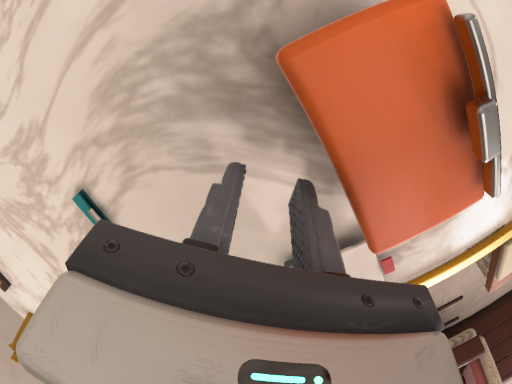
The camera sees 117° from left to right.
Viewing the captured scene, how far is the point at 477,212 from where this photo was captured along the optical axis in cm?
20.5

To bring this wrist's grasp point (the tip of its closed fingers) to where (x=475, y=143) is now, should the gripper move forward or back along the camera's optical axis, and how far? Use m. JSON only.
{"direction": "back", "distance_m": 0.072}

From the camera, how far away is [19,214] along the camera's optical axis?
0.250m

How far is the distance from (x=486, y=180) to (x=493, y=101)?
54 millimetres

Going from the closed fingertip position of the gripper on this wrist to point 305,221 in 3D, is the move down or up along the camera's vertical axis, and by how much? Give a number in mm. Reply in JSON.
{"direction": "down", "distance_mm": 18}

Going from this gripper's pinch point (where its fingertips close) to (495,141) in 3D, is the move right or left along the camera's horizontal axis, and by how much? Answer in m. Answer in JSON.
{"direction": "right", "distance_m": 0.097}

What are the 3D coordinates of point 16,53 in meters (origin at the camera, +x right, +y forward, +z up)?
(-0.242, 0.140, 0.140)

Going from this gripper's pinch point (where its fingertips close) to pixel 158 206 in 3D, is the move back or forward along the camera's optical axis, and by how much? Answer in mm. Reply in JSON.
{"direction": "forward", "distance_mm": 69}

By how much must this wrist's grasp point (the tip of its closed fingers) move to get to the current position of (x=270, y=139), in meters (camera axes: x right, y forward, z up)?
(0.003, 0.031, 0.035)

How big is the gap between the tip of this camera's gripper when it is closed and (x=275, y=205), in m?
0.063

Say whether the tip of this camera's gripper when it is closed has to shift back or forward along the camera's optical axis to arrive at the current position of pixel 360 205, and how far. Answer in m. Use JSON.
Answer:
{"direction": "back", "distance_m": 0.031}

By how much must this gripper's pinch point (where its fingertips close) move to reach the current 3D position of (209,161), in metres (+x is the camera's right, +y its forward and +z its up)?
(-0.044, 0.043, 0.020)

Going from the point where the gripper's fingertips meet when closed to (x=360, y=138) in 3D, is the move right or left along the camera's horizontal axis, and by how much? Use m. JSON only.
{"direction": "right", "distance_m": 0.039}

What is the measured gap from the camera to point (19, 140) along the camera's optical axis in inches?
7.50

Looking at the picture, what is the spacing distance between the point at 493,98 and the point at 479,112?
1.8cm

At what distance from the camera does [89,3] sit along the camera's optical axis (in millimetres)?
127

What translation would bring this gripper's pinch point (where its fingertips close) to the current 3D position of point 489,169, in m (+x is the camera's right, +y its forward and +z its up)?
(0.116, -0.061, 0.008)

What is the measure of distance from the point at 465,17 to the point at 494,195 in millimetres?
95

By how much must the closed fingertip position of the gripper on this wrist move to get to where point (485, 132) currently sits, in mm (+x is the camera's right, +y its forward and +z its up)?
(88, -81, 21)

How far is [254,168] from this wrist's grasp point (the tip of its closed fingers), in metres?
0.047
